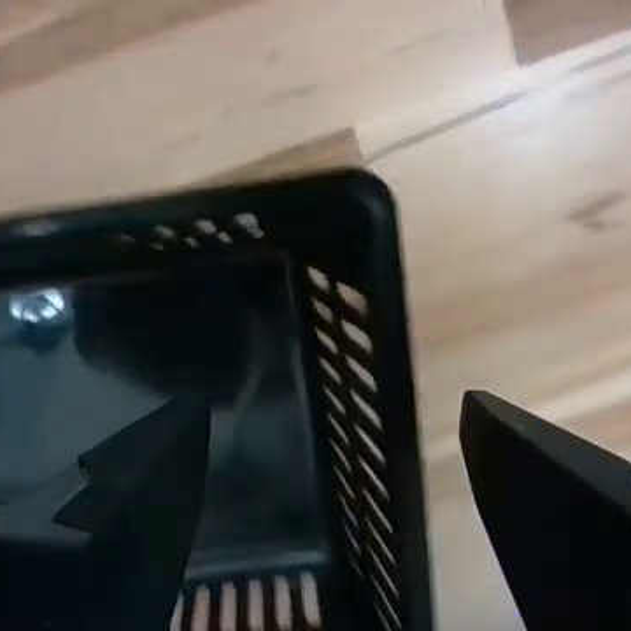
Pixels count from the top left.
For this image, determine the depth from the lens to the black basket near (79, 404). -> 16 centimeters
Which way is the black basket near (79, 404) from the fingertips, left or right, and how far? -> Left by 7 centimeters
